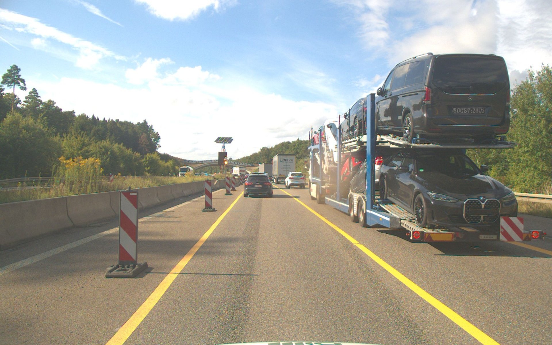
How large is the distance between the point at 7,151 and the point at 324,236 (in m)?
49.5

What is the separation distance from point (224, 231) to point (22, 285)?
609 cm

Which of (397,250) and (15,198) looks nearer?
(397,250)

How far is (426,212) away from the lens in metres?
9.14

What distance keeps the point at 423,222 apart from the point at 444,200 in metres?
0.81

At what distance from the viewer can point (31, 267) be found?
24.5ft

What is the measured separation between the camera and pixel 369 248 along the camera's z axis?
31.1ft

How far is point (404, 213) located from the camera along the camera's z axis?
10655 millimetres

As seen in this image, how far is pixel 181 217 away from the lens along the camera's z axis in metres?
16.2

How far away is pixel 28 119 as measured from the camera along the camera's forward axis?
52.2m

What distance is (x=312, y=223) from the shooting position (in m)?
14.1

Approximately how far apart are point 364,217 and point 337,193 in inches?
215

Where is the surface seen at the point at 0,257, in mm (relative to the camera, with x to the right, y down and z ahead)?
(-5108, 1529, 8476)

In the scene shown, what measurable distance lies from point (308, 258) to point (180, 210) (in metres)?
11.3

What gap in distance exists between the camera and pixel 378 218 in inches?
459

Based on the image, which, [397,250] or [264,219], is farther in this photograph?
[264,219]

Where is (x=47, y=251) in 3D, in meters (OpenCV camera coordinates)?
(-4.55, 1.52, 9.08)

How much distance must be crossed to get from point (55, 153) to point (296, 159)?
32.1 metres

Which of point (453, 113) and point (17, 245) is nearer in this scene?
point (453, 113)

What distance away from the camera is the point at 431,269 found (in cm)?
746

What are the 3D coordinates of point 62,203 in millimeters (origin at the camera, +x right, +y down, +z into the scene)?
(-5751, 861, 12249)

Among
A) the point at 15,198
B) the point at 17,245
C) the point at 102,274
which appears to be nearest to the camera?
the point at 102,274

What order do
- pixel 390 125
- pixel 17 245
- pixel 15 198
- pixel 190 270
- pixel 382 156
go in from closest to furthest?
pixel 190 270
pixel 17 245
pixel 15 198
pixel 390 125
pixel 382 156
